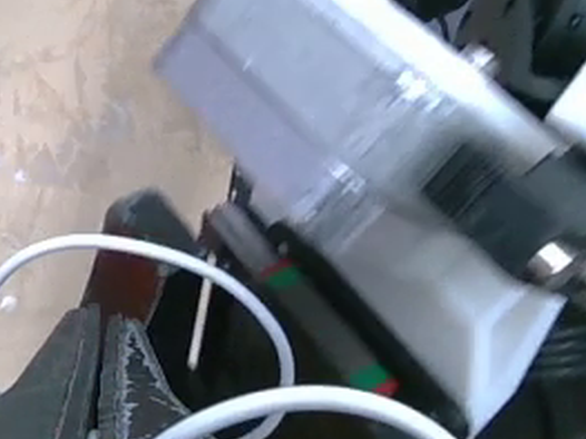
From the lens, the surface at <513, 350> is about 0.149 meters away.
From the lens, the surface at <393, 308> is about 0.151 meters away.
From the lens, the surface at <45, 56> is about 0.519 meters away.
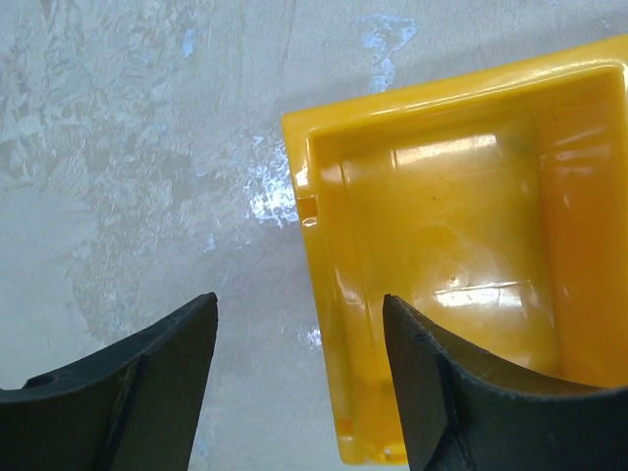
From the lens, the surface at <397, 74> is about 0.202 meters away.
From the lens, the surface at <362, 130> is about 0.151 meters away.
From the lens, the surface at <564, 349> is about 0.195 meters away.
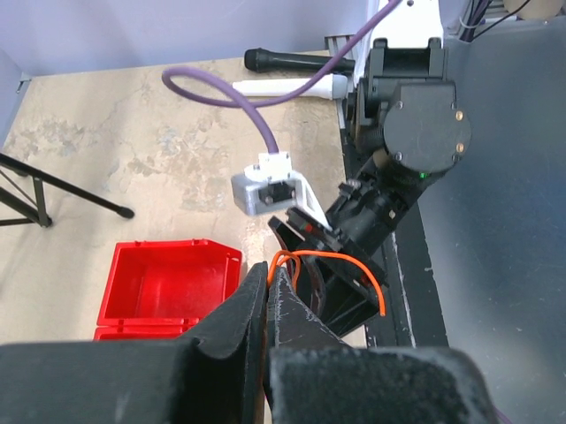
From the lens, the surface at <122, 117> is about 0.727 meters away.
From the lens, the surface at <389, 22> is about 0.296 meters away.
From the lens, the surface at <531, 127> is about 0.625 meters away.
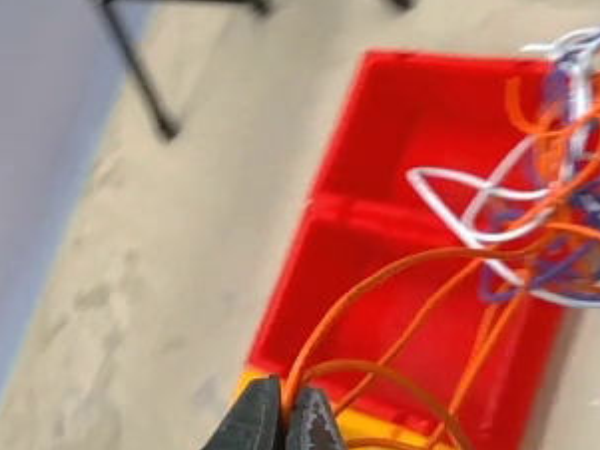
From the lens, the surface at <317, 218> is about 0.534 meters away.
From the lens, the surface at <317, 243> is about 0.543 meters away.
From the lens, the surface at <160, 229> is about 0.724 meters away.
